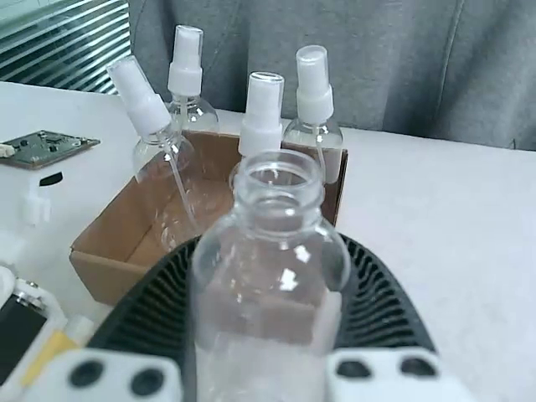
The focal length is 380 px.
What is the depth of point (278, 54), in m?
0.407
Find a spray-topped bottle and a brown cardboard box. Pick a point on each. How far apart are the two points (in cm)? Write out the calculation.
Spray-topped bottle: at (166, 167), depth ≈ 24.1 cm
Brown cardboard box: at (101, 268), depth ≈ 24.2 cm
Gap in the image plane ≈ 7.6 cm
Depth gap = 24.2 − 24.1 = 0.1 cm
Distance = √(gap in the image plane² + depth gap²) = √(7.6² + 0.1²) = 7.6 cm
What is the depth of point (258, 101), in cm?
18.4
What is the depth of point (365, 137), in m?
0.467
